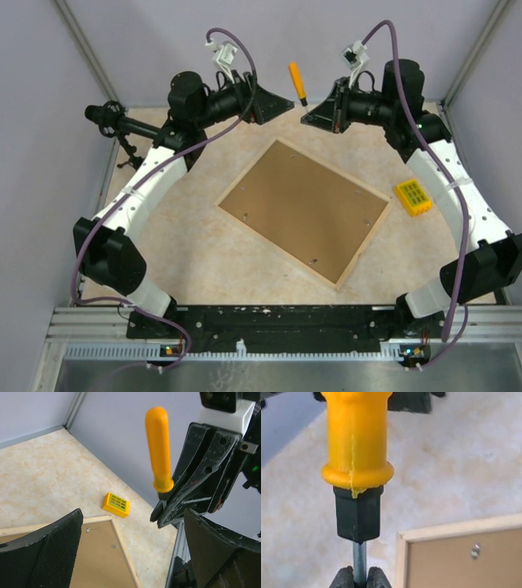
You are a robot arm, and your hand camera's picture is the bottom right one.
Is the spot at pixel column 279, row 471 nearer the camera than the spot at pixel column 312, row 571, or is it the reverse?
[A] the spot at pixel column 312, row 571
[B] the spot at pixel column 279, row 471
A

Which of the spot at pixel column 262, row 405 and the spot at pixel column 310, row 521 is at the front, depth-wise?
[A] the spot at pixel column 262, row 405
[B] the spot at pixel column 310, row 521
A

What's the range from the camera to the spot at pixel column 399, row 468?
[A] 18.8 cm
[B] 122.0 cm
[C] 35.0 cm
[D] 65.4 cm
D

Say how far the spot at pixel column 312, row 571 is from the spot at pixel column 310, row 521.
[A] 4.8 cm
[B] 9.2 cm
B

